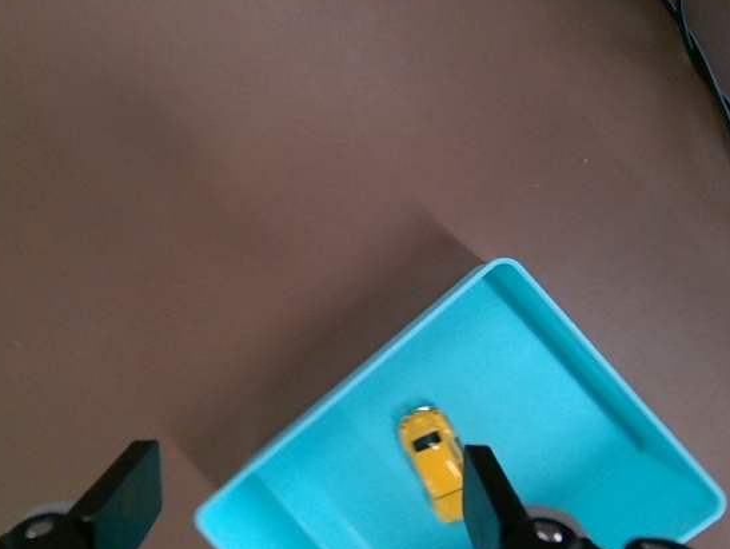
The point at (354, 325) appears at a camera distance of 48.3 centimetres.
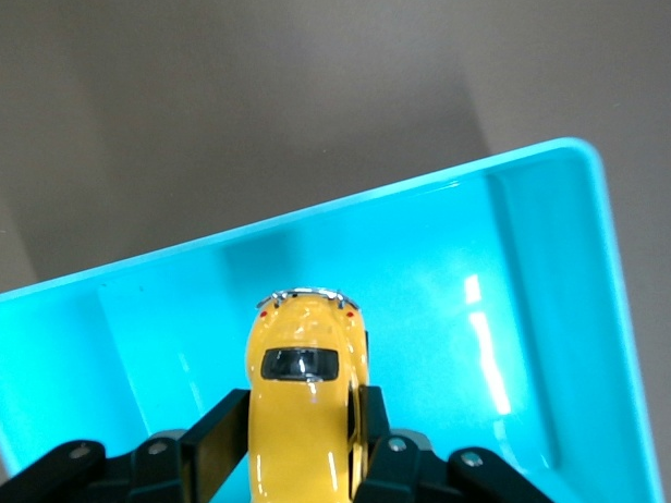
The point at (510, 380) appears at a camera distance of 29.7 centimetres.
